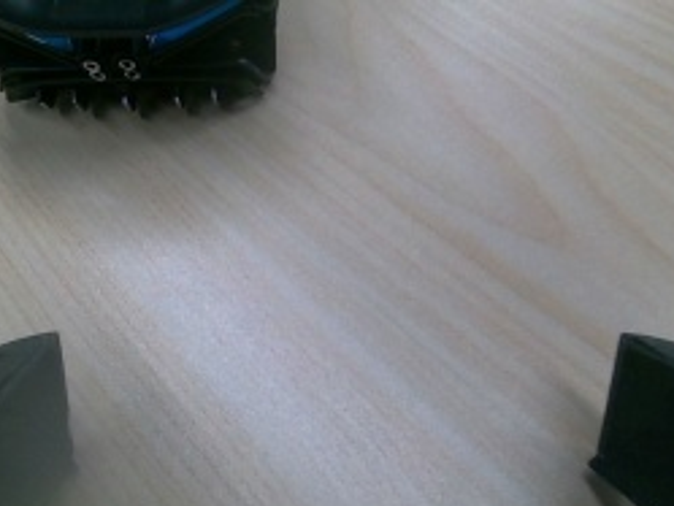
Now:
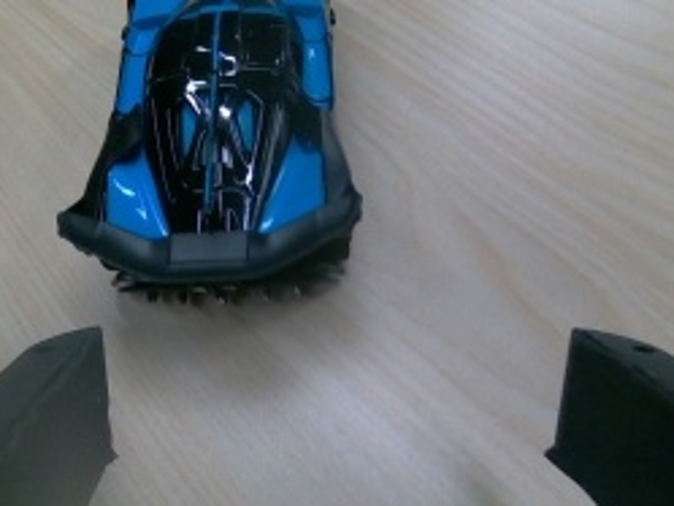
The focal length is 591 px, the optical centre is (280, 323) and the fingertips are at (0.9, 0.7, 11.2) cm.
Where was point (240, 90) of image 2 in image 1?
out of view
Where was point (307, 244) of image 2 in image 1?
[219, 3]
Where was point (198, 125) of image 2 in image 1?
out of view
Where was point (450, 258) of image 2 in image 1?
[390, 78]
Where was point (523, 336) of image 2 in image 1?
[470, 156]
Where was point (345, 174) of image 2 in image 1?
out of view
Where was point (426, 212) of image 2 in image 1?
[365, 33]
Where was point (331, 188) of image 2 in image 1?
out of view
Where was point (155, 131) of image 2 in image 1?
out of view
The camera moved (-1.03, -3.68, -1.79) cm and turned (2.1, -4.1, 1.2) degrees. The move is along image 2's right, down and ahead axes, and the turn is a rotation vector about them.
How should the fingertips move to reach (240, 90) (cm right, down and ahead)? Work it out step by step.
Match in image 1: out of view, so can't triangulate
Depth ≈ 15.3 cm
Right of the camera = (x - centre x) · depth / focal length = (240 - 280) · 15.3 / 591 = -1.0 cm
Down from the camera = (y - centre y) · depth / focal length = (90 - 323) · 15.3 / 591 = -6.0 cm
From the fingertips = (right, down, depth) - fingertips = (-1.0, -6.0, 15.3) - (0.9, 0.7, 11.2) = (-1.9, -6.7, 4.1) cm
Between the fingers? no
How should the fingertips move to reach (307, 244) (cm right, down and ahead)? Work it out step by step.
Match in image 1: (219, 3)
Lens distortion: small
With the camera's turn undone = (219, 3) rotated by (-2.1, 4.1, -1.2) degrees = (256, 33)
Disparity in y = 33 - 244 = -211 px
Pixels from centre = 33 - 323 = -290 px
Depth = (focal length · move down - pixels from centre · move ahead) / disparity = (591 · (-3.68) - (-290) · (-1.79)) / (-211) = (-2174.88 - 519.1) / (-211) = -2693.98 / (-211) = 12.8 cm
Right of the camera = (x - centre x) · depth / focal length = (307 - 280) · 12.8 / 591 = 0.6 cm
Down from the camera = (y - centre y) · depth / focal length = (244 - 323) · 12.8 / 591 = -1.7 cm
From the fingertips = (right, down, depth) - fingertips = (0.6, -1.7, 12.8) - (0.9, 0.7, 11.2) = (-0.3, -2.4, 1.6) cm
Between the fingers? no
